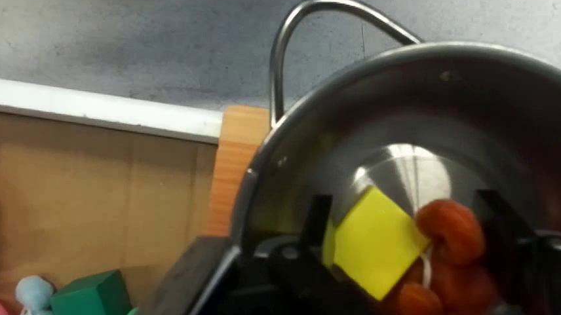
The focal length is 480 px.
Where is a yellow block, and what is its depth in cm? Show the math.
Pixel: (381, 241)
Endpoints: (345, 217), (407, 269)
Span in the image = √((407 − 345)² + (269 − 217)²) = 81 px
True span ≈ 3.0 cm
Depth = focal length × true span ÷ span in the image = 480 × 3.0 ÷ 81 = 17.8 cm
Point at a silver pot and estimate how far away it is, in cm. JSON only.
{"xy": [447, 118], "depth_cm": 17.8}
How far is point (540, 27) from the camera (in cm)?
77.8
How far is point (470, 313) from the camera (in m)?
0.162
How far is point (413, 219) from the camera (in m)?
0.182
